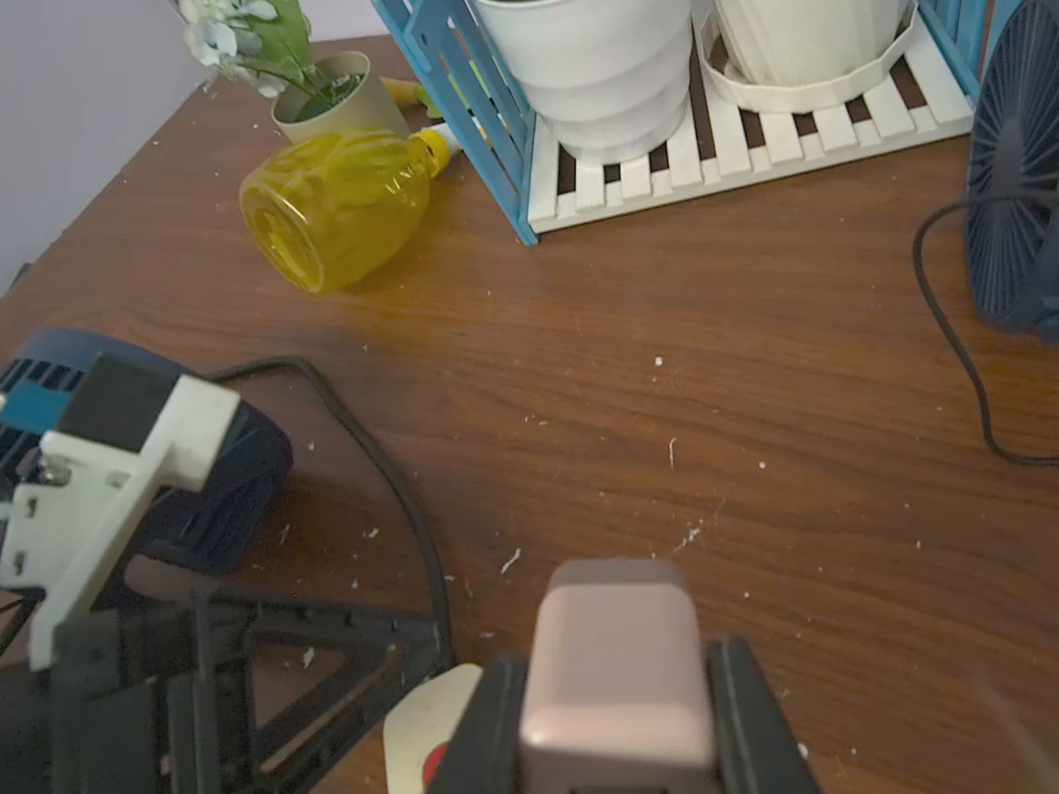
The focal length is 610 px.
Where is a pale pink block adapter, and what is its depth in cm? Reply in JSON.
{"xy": [608, 634], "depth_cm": 8.5}
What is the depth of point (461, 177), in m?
0.474
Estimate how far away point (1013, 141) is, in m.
0.246
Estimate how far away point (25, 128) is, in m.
0.602
